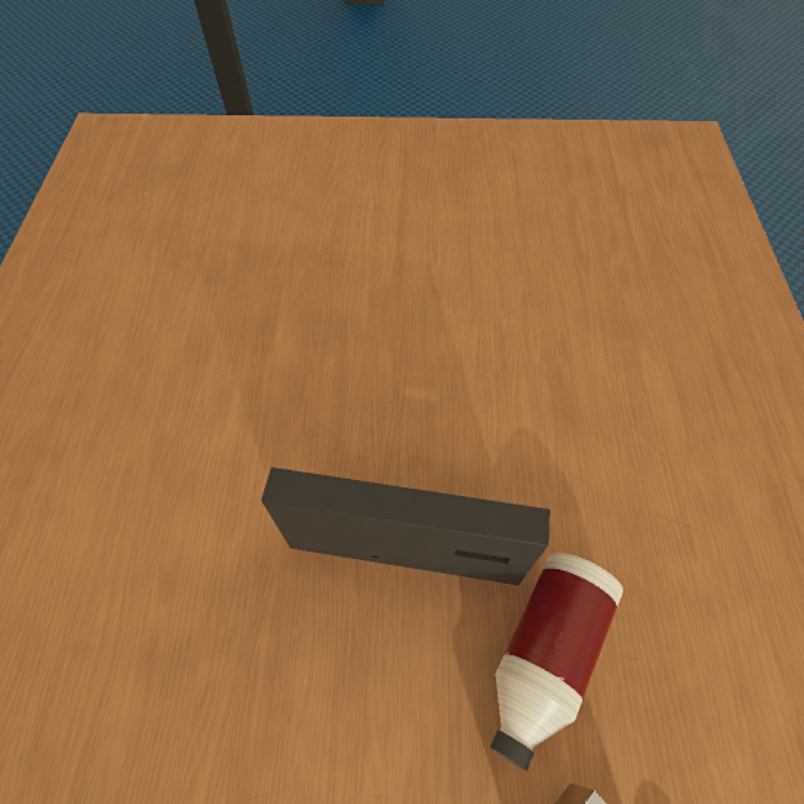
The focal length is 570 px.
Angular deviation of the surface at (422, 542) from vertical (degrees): 0
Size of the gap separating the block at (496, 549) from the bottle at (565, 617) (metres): 0.010
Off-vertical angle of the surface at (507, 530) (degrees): 89
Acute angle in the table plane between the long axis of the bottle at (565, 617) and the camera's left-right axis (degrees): 60
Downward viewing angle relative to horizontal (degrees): 60
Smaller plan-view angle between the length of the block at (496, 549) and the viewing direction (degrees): 80
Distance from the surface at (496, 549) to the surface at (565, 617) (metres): 0.077
